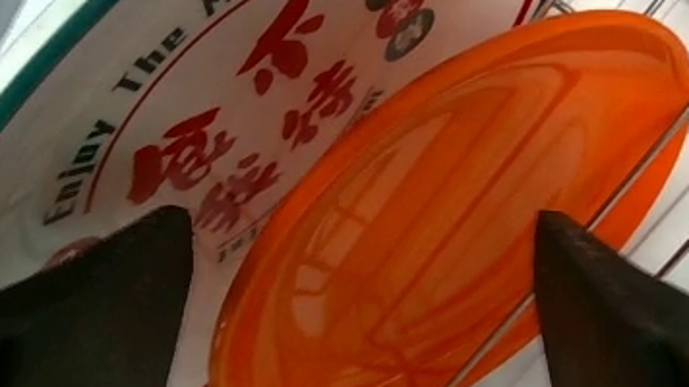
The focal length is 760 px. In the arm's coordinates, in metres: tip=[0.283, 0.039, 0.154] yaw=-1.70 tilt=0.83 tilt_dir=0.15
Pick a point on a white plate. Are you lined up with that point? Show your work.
White plate: at (231, 35)
Going straight down, the gripper lands at: (388, 208)
Offset right in the image ≈ -0.021 m
Offset up in the image ≈ 0.037 m
Image right, in the arm's axes = (cos(yaw), sin(yaw)) = (cos(-1.70), sin(-1.70)) = (-0.129, -0.992)
Image up, in the arm's axes = (-sin(yaw), cos(yaw)) = (0.992, -0.129)
Move = offset right × image right + offset up × image up = -0.021 × (-0.129, -0.992) + 0.037 × (0.992, -0.129) = (0.039, 0.016) m
Target = tip + move = (0.283, 0.039) + (0.039, 0.016) = (0.322, 0.055) m
Length of the move = √(0.039² + 0.016²) = 0.042 m
Lined up (within 0.02 m)? 0.042 ≥ 0.02, so no
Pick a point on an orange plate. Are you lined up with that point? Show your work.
Orange plate: at (364, 297)
Going straight down, the gripper lands at: (388, 208)
Offset right in the image ≈ -0.013 m
Offset up in the image ≈ -0.028 m
Image right, in the arm's axes = (cos(yaw), sin(yaw)) = (cos(-1.70), sin(-1.70)) = (-0.129, -0.992)
Image up, in the arm's axes = (-sin(yaw), cos(yaw)) = (0.992, -0.129)
Move = offset right × image right + offset up × image up = -0.013 × (-0.129, -0.992) + (-0.028) × (0.992, -0.129) = (-0.026, 0.017) m
Target = tip + move = (0.283, 0.039) + (-0.026, 0.017) = (0.257, 0.056) m
Length of the move = √((-0.026)² + 0.017²) = 0.031 m
Lined up (within 0.02 m)? 0.031 ≥ 0.02, so no
